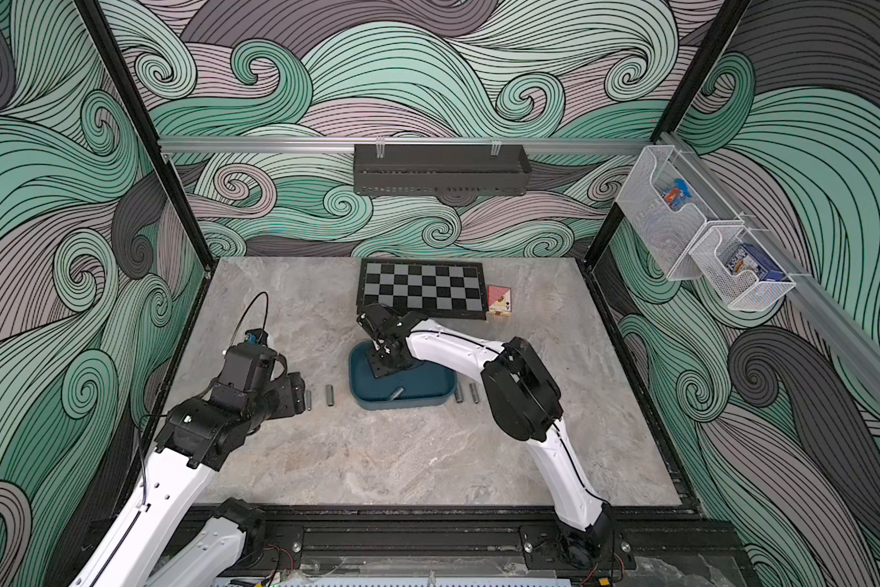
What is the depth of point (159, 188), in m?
1.020
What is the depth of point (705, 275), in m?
0.717
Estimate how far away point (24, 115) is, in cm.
64.1
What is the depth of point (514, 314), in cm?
110.8
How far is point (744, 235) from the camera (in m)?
0.712
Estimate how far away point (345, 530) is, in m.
0.781
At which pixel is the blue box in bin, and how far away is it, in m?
(757, 262), 0.656 m
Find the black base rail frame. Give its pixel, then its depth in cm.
(661, 538), 77.0 cm
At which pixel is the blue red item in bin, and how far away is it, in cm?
(679, 191), 84.5 cm
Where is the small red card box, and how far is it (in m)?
(499, 298), 1.119 m
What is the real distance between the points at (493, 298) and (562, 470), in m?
0.574
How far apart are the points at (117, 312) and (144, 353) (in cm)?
13.9
